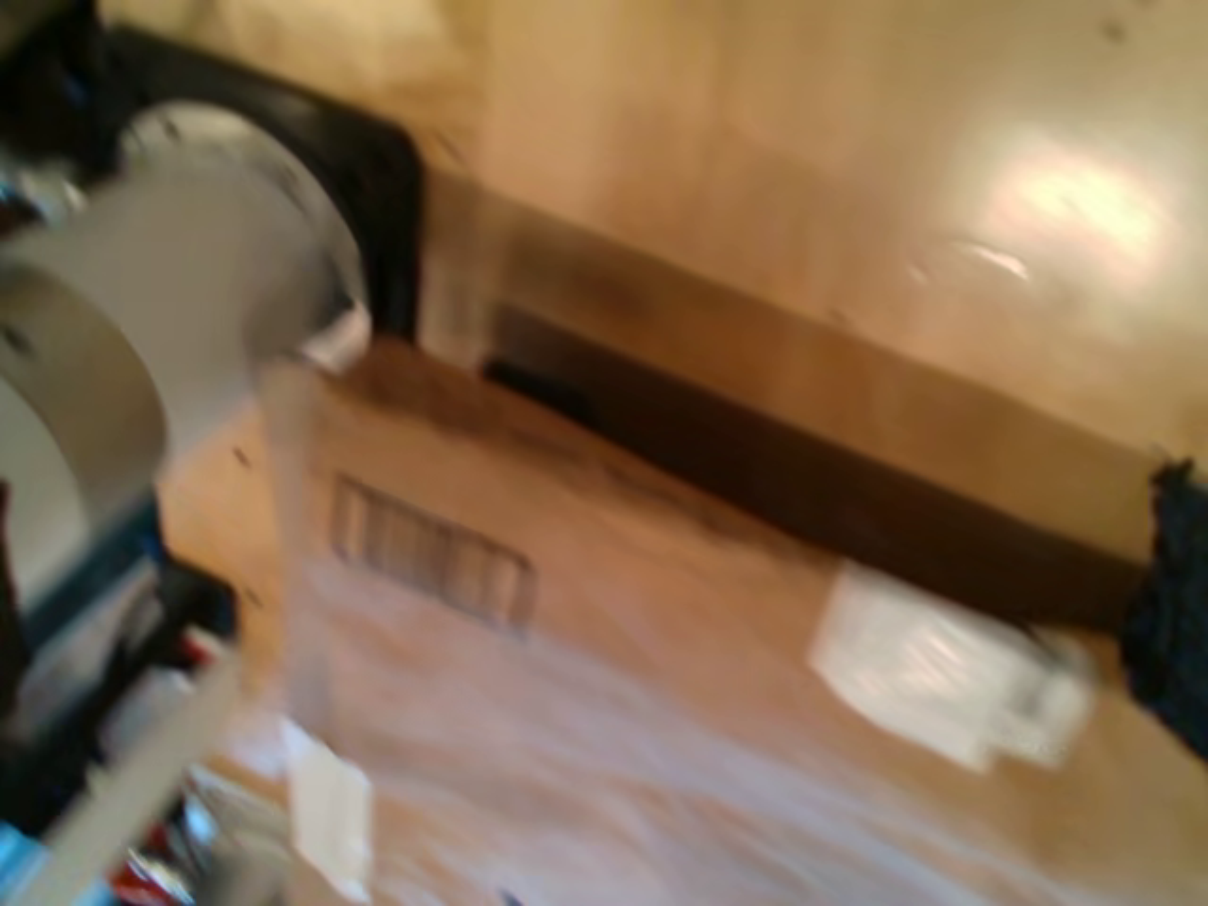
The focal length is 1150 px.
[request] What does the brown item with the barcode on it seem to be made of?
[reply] Cardboard
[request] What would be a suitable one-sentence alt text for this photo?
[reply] A blurry, tilted view of a brown surface with a printed barcode, with a pale rounded object at the left.
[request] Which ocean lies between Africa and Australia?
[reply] The Indian Ocean
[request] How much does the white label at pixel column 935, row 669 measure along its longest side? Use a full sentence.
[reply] Based on the photo, the length of the white label at pixel column 935, row 669 is estimated at 8.5 centimetres.
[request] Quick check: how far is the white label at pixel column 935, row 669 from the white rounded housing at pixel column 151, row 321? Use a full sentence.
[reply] The straight-line distance between the white label at pixel column 935, row 669 and the white rounded housing at pixel column 151, row 321 is 28.0 centimetres.
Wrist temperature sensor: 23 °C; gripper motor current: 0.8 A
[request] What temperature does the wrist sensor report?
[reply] 23 °C
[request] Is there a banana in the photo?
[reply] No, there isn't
